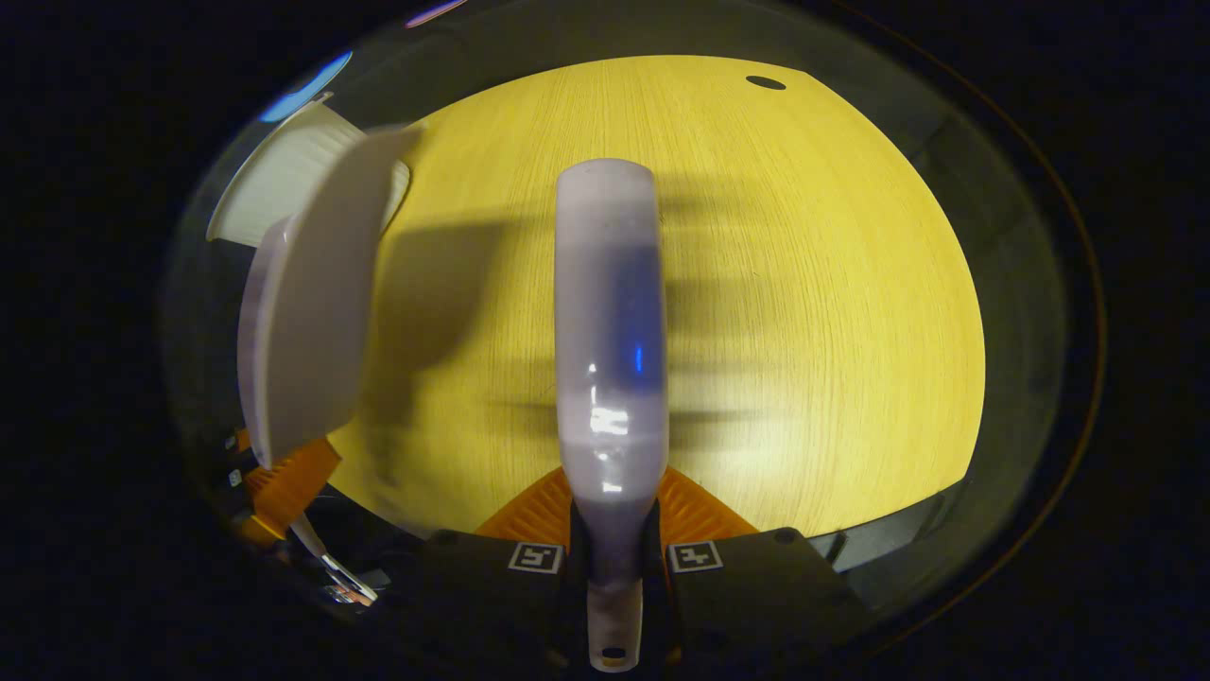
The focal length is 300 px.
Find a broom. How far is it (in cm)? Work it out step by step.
Location: (610, 331)
Edges: (557, 417), (666, 414)
Apparent span = sqrt((666 - 557)^2 + (417 - 414)^2) = 109 px
Physical span: about 3.8 cm
Depth = focal length * physical span / apparent span = 300 * 3.8 / 109 = 10.5 cm
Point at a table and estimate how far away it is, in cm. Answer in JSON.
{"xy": [803, 312], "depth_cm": 18.8}
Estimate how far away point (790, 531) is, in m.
0.064
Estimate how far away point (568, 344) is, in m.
0.103
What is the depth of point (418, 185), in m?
0.301
